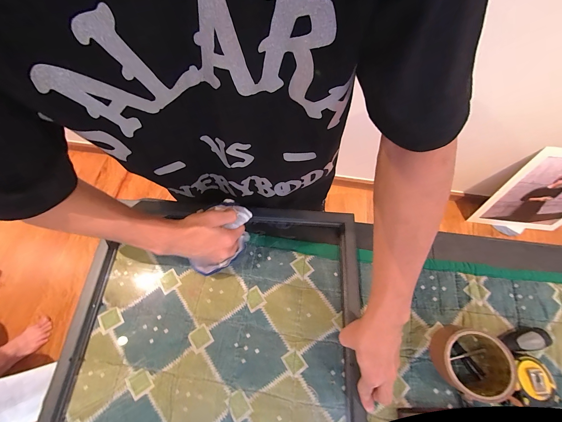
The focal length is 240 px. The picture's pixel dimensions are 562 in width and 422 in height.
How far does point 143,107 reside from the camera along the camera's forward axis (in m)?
0.229

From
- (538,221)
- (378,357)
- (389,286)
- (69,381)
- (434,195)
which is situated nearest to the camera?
(434,195)

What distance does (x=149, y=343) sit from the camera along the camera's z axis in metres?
0.390

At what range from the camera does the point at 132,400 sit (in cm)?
36.3

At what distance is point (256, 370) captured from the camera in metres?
0.377

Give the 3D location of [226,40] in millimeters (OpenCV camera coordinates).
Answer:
(-40, -124, 178)

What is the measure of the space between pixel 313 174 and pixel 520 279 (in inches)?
16.43

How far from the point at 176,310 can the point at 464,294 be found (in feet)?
1.616

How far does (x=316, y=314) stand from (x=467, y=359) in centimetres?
24.3

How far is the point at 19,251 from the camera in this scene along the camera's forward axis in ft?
3.957

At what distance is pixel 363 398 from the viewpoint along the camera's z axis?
342mm

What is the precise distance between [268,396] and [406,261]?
290 millimetres

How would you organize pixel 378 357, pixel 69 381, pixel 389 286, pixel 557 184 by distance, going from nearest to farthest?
1. pixel 389 286
2. pixel 378 357
3. pixel 69 381
4. pixel 557 184

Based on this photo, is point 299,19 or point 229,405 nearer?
point 299,19

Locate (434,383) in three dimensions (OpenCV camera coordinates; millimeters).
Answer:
(234, 262, 370)

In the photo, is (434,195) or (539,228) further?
(539,228)

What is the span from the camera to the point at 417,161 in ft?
0.736

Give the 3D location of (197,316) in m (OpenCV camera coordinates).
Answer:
(-0.139, 0.177, 0.407)

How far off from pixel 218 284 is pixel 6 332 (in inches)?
52.08

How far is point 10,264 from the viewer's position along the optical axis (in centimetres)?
118.7

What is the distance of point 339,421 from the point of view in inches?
13.95

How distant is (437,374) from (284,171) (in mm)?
391
